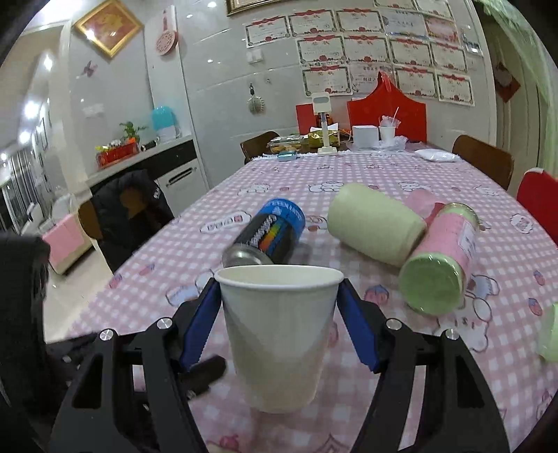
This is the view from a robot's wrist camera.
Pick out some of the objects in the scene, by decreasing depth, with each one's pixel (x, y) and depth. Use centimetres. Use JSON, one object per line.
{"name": "certificate", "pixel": [335, 80], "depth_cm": 100.0}
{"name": "certificate", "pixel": [364, 77], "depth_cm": 93.8}
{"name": "certificate", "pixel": [320, 49], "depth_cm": 91.2}
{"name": "brown wooden chair", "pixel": [251, 148], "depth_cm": 87.6}
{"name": "certificate", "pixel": [411, 81], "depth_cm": 84.6}
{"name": "red chair", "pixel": [385, 100], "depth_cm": 81.3}

